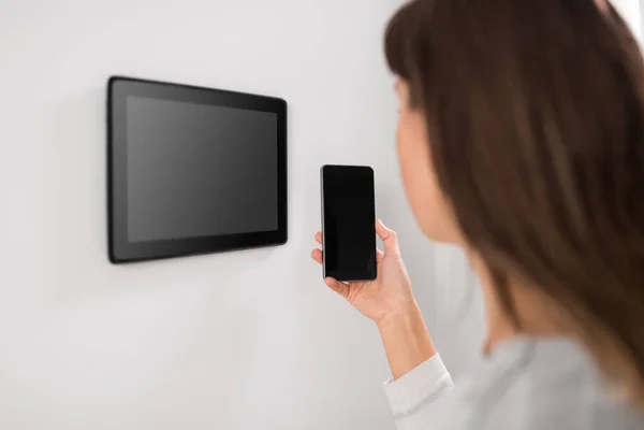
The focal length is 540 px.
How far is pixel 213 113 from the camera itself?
0.80 m

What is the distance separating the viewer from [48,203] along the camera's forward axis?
65 centimetres

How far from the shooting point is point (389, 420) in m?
1.16

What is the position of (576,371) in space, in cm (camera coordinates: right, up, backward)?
(24, -15, -51)

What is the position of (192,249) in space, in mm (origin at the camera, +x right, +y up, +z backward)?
(-189, -51, -791)

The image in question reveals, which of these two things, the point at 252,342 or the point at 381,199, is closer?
the point at 252,342

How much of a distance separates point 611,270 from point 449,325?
0.82 metres

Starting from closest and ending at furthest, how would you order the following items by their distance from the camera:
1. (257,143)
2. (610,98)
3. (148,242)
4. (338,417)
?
(610,98) < (148,242) < (257,143) < (338,417)

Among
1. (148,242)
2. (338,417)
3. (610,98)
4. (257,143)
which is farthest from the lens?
(338,417)

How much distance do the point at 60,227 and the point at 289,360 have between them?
1.54 ft

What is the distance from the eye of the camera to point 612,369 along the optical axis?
485 millimetres

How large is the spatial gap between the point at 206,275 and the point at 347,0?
597 millimetres

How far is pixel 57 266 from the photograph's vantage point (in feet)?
2.18

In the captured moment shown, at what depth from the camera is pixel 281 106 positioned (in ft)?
2.97

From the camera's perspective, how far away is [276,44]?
0.91 meters

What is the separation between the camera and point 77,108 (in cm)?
67

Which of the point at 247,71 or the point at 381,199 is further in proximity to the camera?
the point at 381,199

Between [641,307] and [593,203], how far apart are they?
103mm

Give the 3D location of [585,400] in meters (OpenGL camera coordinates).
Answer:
(0.25, -0.17, -0.51)

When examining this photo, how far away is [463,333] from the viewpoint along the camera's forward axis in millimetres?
1274

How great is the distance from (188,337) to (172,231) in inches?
6.6

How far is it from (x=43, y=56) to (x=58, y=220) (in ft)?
0.65

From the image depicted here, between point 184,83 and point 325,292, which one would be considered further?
point 325,292
